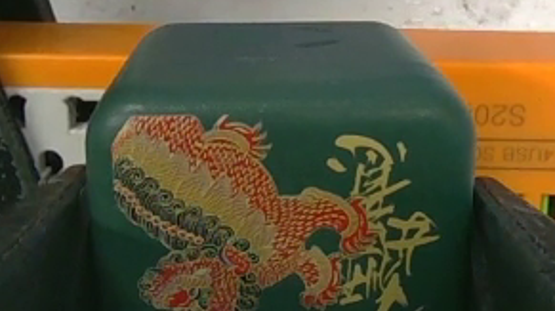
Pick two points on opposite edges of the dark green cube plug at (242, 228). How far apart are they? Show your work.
Real size ≈ 5.3 cm
Edge pixels: (92, 228), (468, 228)
Apparent size = 468 - 92 = 376 px
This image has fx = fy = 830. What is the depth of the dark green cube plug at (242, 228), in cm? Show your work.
Depth = focal length × real size / apparent size = 830 × 5.3 / 376 = 11.7 cm
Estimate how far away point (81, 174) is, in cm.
13.5
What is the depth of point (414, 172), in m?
0.116
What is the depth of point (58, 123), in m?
0.182
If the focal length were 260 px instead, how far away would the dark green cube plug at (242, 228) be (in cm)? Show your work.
Depth = focal length × real size / apparent size = 260 × 5.3 / 376 = 3.7 cm
